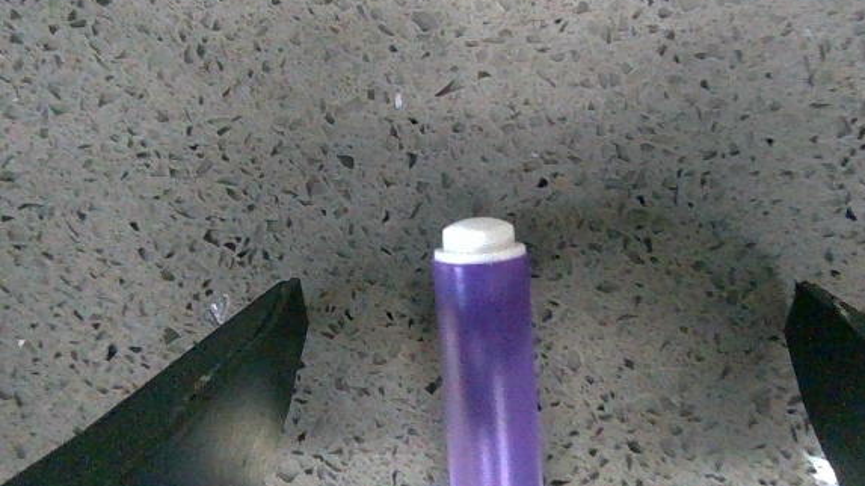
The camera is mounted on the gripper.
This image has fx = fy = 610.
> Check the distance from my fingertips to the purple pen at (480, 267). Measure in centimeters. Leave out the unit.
1.6
